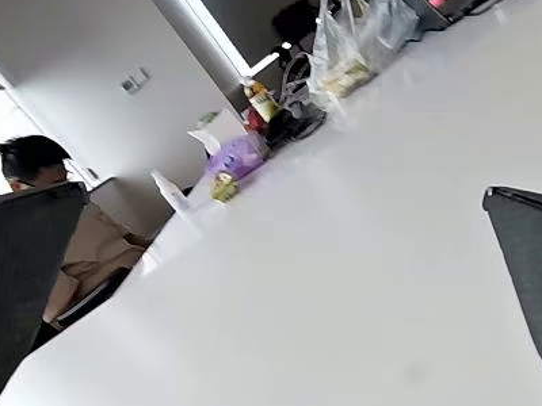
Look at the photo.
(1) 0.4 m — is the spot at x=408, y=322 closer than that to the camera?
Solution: Yes
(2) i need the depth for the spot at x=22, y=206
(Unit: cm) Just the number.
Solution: 7.7
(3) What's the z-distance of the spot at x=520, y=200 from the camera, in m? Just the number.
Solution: 0.077
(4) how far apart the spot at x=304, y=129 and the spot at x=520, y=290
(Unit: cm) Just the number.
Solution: 76.2
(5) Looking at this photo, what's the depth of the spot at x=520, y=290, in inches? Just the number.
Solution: 3.1
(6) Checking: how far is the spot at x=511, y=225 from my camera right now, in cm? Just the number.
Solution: 8.0
